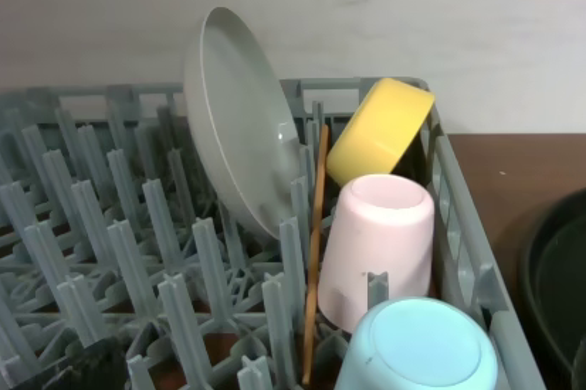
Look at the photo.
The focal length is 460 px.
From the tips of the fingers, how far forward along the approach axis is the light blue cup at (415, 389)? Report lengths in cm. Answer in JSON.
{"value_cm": 4.6}

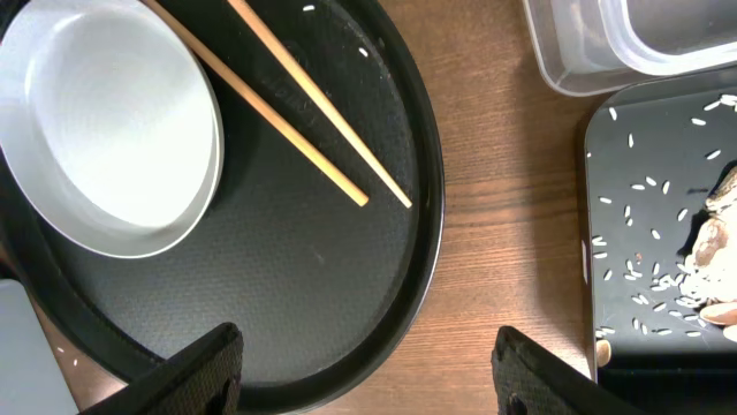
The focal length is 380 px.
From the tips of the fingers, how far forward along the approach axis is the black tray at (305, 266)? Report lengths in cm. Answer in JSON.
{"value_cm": 15.7}

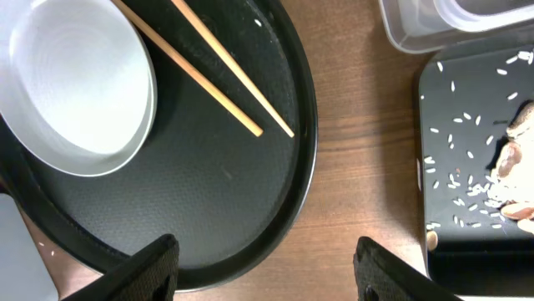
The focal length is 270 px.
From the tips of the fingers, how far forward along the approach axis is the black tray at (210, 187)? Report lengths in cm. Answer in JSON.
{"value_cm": 16.2}

